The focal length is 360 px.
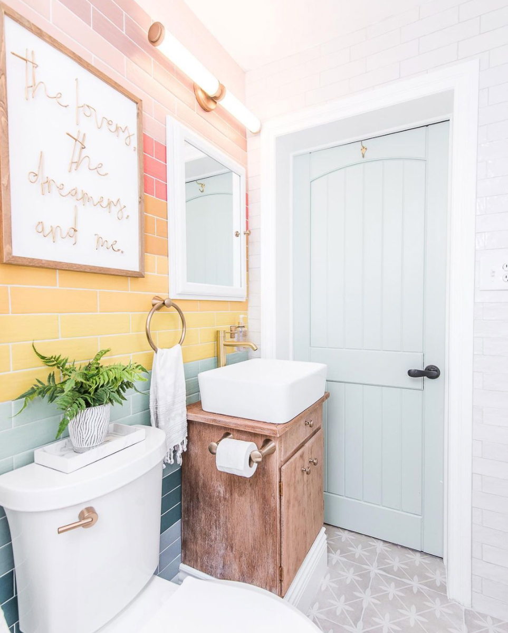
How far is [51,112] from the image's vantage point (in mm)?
937

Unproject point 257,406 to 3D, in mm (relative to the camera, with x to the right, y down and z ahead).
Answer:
(13, 308, 1210)

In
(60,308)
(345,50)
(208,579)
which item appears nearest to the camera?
(60,308)

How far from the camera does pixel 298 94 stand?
1.74m

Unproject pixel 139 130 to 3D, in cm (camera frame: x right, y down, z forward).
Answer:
(-39, -63, 120)

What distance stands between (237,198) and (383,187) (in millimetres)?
728

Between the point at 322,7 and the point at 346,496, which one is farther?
the point at 346,496

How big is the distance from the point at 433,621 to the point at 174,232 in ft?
5.73

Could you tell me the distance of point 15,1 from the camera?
867 millimetres

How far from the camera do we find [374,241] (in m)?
1.79

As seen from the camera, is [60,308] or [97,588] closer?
[97,588]

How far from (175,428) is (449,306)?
45.9 inches

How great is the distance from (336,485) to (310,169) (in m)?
1.71

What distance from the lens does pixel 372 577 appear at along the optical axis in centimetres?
154

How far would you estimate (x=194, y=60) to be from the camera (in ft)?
4.15

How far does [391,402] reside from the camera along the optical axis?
1.77 m

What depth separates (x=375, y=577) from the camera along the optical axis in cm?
154

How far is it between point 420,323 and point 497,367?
16.4 inches

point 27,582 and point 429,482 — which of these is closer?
point 27,582

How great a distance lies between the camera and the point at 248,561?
124 centimetres

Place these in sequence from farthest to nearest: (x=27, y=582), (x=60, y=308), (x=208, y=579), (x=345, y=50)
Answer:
(x=345, y=50)
(x=208, y=579)
(x=60, y=308)
(x=27, y=582)

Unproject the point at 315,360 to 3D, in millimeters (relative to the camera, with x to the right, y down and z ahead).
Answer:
(337, 240, 1960)

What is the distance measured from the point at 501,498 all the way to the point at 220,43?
7.35 ft
